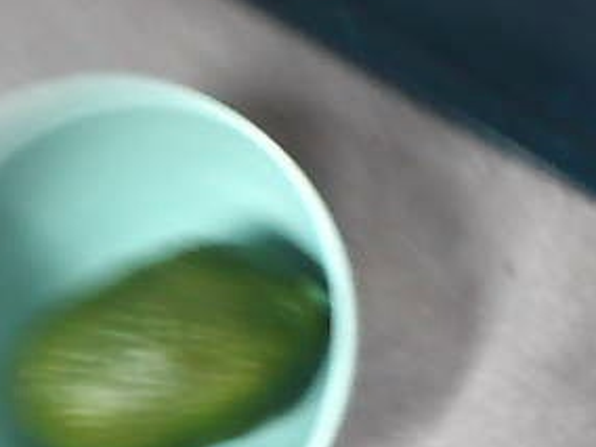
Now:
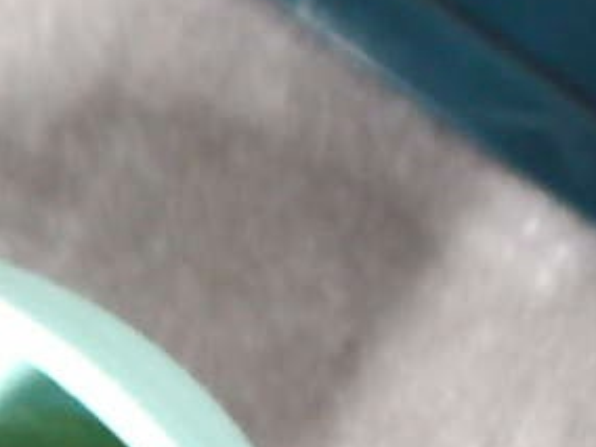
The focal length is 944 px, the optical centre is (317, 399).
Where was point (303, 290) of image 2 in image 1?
[349, 184]
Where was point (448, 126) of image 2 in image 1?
[419, 97]
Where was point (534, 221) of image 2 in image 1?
[463, 142]
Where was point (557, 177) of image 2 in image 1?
[471, 116]
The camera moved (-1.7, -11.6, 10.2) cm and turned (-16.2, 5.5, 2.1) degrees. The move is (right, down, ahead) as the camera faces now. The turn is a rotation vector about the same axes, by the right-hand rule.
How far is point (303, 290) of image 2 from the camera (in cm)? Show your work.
In image 1: (349, 184)
Lens distortion: small
With the camera's turn undone = (349, 184) rotated by (16.2, -5.5, -2.1) degrees = (242, -125)
Parallax in y = -125 - 290 = -415 px
Pixels from centre = -125 - 399 = -524 px
Depth = (focal length × move down - pixels from centre × move ahead) / parallax = (944 × (-11.6) - (-524) × 10.2) / (-415) = (-10950.4 - (-5344.8)) / (-415) = -5605.6 / (-415) = 13.5 cm
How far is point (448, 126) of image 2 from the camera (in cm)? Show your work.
In image 1: (419, 97)
Lens distortion: small
With the camera's turn undone = (419, 97) rotated by (16.2, -5.5, -2.1) degrees = (318, -236)
Parallax in y = -236 - 126 = -362 px
Pixels from centre = -236 - 399 = -635 px
Depth = (focal length × move down - pixels from centre × move ahead) / parallax = (944 × (-11.6) - (-635) × 10.2) / (-362) = (-10950.4 - (-6477)) / (-362) = -4473.4 / (-362) = 12.4 cm
